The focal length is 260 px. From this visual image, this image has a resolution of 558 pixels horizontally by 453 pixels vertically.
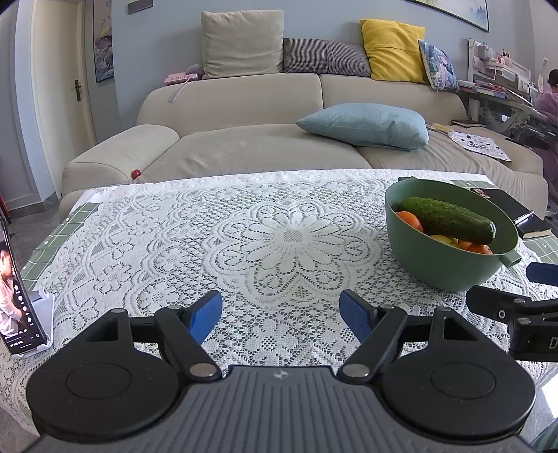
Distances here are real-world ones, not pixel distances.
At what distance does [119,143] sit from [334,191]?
2.719ft

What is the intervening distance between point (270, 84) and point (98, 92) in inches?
85.56

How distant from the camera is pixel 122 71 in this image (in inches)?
45.73

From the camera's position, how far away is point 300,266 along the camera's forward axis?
1.081ft

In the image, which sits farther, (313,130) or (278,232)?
(313,130)

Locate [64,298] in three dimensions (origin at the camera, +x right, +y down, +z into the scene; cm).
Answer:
(-31.4, 9.6, 27.2)

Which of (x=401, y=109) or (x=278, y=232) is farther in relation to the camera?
(x=401, y=109)

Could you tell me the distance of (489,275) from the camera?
224 millimetres

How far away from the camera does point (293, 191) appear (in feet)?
1.711

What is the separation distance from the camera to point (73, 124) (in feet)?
6.156

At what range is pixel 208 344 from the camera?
0.234m

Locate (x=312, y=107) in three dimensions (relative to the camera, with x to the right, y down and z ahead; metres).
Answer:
(0.165, -0.636, 1.209)

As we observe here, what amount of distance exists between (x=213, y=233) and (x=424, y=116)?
1.442m

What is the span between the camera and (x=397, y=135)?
72.9 cm

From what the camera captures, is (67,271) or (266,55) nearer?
(67,271)

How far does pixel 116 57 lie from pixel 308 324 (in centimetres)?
180.6

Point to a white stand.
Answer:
(46,316)

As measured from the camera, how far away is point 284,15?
107.5 cm
